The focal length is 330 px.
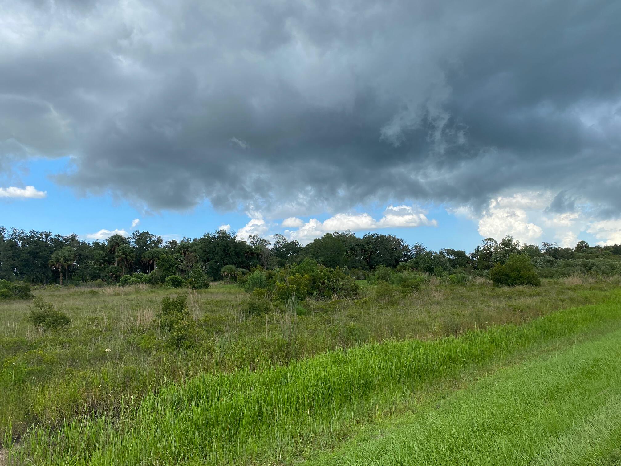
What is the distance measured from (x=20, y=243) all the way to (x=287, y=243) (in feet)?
162

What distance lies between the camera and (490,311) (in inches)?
491

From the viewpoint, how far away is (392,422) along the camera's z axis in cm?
403

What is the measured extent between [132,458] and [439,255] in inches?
1669

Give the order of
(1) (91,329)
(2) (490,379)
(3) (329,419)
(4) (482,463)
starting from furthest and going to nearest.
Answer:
(1) (91,329) > (2) (490,379) > (3) (329,419) > (4) (482,463)

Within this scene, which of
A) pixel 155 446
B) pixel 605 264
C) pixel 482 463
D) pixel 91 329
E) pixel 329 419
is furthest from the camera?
pixel 605 264

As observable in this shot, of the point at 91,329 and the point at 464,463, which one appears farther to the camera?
the point at 91,329

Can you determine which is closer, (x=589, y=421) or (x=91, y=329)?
(x=589, y=421)

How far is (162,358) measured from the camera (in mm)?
6266

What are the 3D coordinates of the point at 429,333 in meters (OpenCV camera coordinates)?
(3.16, 2.67, 8.73)

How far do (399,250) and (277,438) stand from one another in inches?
2648

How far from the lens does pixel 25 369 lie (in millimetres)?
5555

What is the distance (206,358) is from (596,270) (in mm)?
41906

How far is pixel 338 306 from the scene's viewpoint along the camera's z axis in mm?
14695

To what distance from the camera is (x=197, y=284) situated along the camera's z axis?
3058 cm

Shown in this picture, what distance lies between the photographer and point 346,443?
11.6 feet

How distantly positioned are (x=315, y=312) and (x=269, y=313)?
81.0 inches

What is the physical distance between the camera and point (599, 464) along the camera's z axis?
2230mm

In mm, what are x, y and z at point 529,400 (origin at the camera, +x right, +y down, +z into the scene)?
(2566, 1957, 3838)

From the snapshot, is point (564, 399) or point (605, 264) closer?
point (564, 399)

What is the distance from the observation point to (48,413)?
13.7ft

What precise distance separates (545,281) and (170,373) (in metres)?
30.6

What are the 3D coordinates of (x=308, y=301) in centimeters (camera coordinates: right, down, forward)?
(-11, 326, 1561)
